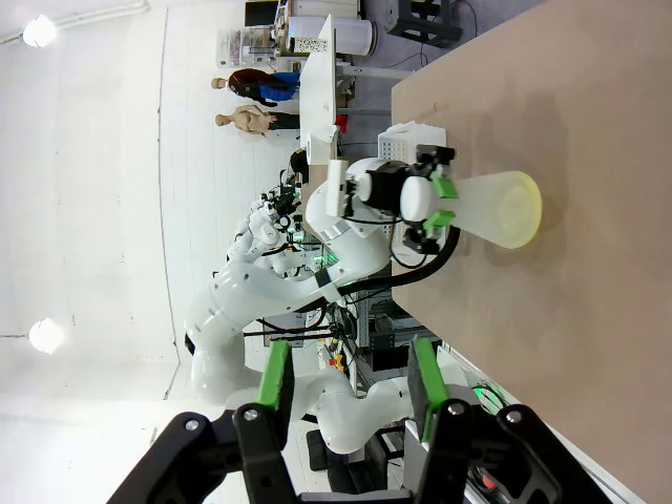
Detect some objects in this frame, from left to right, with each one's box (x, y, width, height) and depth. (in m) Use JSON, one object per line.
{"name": "light bulb", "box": [28, 318, 36, 36], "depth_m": 2.469}
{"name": "mannequin", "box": [211, 68, 89, 39], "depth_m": 3.550}
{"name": "mannequin", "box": [215, 105, 85, 30], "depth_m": 4.156}
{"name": "white cylindrical container", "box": [289, 16, 85, 40], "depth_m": 3.119}
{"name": "white table", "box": [299, 16, 113, 132], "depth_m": 1.944}
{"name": "white plastic basket", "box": [378, 122, 68, 42], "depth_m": 0.873}
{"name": "black plastic stool", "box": [385, 0, 77, 48], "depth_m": 1.908}

